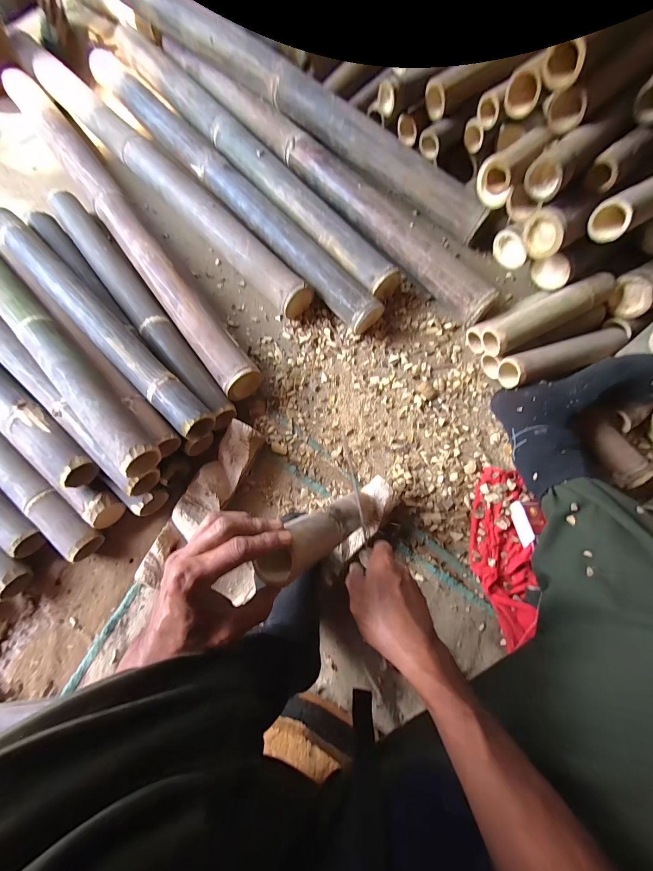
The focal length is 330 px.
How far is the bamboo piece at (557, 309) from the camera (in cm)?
58.4
